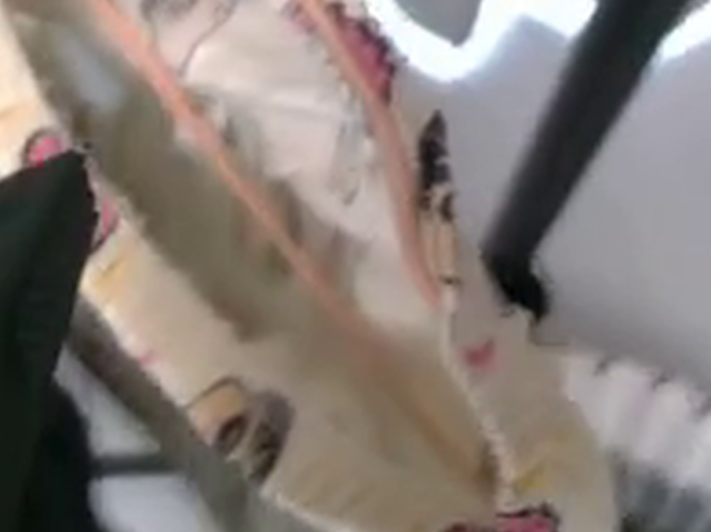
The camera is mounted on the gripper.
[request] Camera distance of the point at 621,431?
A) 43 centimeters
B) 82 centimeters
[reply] B)
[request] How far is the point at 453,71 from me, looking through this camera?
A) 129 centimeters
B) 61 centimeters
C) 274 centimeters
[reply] A)
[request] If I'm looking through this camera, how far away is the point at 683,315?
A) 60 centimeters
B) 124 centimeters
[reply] B)
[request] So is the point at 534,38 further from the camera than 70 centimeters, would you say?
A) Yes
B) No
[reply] A)
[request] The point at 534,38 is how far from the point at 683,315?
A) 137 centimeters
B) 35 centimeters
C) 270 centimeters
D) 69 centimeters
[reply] B)
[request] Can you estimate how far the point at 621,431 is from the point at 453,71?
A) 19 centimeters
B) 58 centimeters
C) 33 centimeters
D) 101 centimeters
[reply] B)
